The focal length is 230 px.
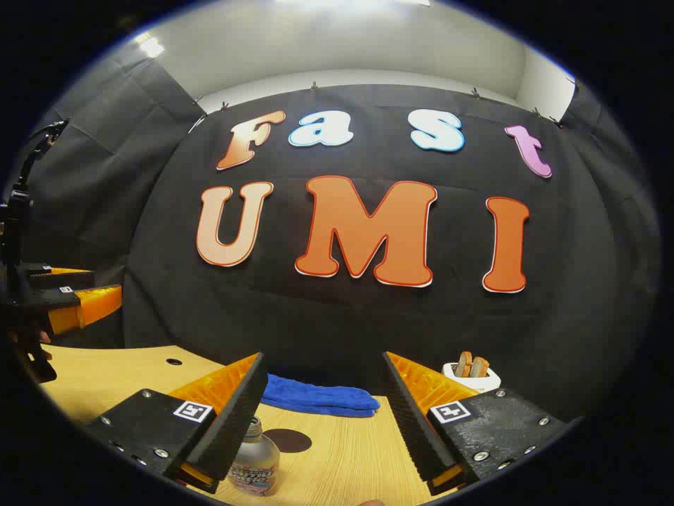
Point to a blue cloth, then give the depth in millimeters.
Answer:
(321,397), 425 millimeters

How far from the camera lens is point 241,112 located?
0.756 meters

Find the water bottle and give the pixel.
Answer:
[255,460]

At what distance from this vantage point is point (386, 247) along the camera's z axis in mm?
535

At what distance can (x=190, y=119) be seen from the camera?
75.1 centimetres

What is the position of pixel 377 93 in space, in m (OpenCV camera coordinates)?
(0.177, -0.738, 0.682)

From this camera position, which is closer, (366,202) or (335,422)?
(335,422)

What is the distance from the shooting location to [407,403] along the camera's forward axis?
0.258 feet

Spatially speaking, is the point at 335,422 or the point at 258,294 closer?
the point at 335,422

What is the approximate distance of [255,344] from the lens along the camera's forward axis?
1.777 feet

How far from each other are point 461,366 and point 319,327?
362 millimetres

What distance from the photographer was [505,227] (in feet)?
1.538

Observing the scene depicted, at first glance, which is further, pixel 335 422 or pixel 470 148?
pixel 470 148

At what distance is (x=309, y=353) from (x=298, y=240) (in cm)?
33.6

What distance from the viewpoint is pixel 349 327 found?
52.8 cm

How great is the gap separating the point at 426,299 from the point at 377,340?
16.8 centimetres

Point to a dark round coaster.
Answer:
(288, 440)

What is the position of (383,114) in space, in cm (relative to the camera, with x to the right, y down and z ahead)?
(17.4, -55.8, 64.4)

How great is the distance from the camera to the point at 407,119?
0.626 metres

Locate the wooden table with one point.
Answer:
[357,457]

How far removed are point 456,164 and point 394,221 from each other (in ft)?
0.989
